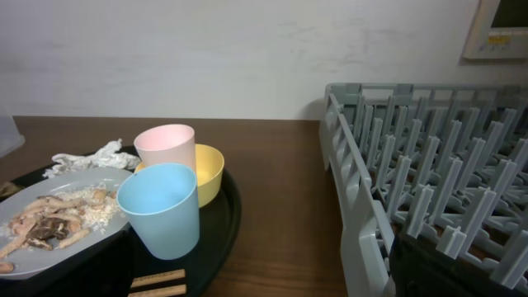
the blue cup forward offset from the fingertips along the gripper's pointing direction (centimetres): 18.1
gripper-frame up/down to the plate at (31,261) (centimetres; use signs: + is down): 16.0
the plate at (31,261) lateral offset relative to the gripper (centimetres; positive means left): 25.0
